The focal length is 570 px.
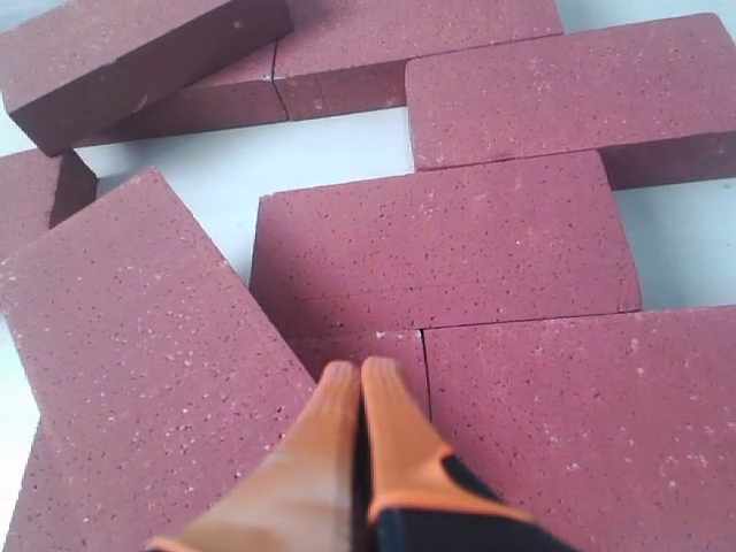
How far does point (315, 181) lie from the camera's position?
1.552 feet

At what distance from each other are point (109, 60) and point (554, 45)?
34.2 centimetres

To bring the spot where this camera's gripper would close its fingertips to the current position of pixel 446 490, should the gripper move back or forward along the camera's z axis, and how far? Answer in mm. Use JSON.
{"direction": "back", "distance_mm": 48}

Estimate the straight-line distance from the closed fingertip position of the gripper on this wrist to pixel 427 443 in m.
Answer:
0.04

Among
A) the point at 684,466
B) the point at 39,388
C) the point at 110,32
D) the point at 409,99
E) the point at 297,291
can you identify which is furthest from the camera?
the point at 110,32

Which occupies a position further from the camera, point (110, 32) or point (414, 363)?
point (110, 32)

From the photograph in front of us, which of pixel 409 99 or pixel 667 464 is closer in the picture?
pixel 667 464

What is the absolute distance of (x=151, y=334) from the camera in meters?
0.30

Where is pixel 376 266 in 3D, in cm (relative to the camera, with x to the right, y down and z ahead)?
(0.7, 0.9, 36.0)

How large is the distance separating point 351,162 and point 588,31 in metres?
0.21

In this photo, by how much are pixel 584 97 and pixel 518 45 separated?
0.240 feet

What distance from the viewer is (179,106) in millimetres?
500

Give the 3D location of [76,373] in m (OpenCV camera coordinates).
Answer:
(-0.151, 0.063, 0.299)

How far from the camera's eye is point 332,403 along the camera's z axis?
95 mm

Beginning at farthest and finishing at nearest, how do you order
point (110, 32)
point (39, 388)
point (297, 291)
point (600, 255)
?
1. point (110, 32)
2. point (297, 291)
3. point (600, 255)
4. point (39, 388)

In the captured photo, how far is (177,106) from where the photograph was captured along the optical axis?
500 mm

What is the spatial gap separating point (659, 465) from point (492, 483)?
0.08 meters

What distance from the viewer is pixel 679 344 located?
30.1cm

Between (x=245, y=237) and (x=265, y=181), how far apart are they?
5.8 centimetres

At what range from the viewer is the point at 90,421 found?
28.2 cm

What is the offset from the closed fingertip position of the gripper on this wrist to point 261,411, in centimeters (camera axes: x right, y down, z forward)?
(-4.9, 4.3, 14.8)

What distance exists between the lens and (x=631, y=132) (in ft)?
1.24

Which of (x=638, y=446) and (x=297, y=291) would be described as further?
(x=297, y=291)

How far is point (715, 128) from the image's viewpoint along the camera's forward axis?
0.37 metres

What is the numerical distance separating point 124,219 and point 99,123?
0.526 ft

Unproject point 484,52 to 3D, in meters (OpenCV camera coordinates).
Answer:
(0.093, -0.156, 0.444)

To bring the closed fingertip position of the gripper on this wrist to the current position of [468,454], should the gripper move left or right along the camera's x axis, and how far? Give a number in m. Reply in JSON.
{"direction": "right", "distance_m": 0.053}
